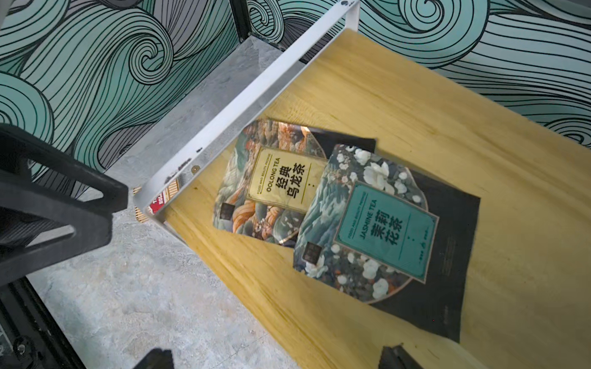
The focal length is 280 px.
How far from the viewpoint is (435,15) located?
1.566 ft

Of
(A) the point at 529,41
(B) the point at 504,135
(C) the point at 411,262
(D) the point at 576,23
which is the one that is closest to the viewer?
(C) the point at 411,262

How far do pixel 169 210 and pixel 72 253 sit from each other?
0.194ft

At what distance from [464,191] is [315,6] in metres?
0.537

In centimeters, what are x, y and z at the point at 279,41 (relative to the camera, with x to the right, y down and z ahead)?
(-4.2, -32.5, 71.5)

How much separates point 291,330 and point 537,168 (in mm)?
166

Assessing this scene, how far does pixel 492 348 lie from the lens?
0.459ft

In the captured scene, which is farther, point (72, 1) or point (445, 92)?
point (72, 1)

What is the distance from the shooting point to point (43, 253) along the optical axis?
11.7 centimetres

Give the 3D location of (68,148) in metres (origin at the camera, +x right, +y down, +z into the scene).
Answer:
(-0.459, -0.068, 0.539)

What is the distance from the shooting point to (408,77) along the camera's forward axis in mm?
211

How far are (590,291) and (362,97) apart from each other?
0.507ft

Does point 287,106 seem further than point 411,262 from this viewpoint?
Yes

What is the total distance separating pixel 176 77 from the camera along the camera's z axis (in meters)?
0.673

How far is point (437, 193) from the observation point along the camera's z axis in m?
0.171

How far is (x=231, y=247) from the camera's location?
0.538 feet

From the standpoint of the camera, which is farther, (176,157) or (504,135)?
(504,135)

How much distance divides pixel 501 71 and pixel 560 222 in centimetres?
39.5

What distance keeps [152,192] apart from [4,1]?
10.7cm

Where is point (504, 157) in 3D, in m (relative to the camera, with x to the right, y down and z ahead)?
(0.123, -0.014, 0.183)

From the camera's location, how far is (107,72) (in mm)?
539

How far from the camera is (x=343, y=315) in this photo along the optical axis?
0.147 meters

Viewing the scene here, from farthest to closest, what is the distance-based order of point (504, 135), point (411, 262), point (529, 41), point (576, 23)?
point (529, 41)
point (576, 23)
point (504, 135)
point (411, 262)
